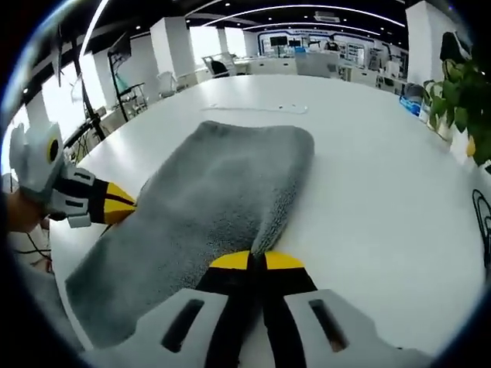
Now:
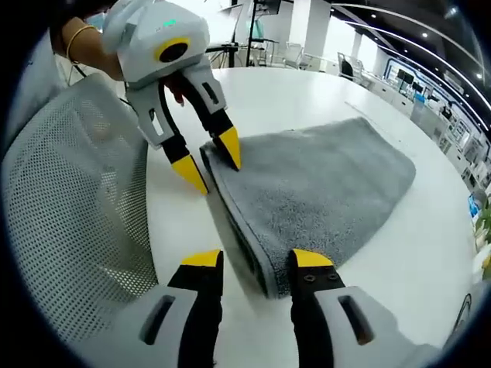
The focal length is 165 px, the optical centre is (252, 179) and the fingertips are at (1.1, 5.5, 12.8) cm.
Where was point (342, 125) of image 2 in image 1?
[178, 151]
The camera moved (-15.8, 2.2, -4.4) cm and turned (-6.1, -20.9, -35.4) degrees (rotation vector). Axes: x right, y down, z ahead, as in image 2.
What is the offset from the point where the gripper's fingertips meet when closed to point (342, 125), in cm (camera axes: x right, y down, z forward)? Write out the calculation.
Same point in image 1: (178, 151)
Lens distortion: too large to triangulate
Estimated depth ~ 26.5 cm
Right of the camera ~ 17.1 cm
Down from the camera ~ -10.0 cm
Offset = (right, down, depth) - fingertips = (17.1, -10.0, 26.5) - (1.1, 5.5, 12.8) = (16.0, -15.5, 13.7) cm
Between the fingers? no
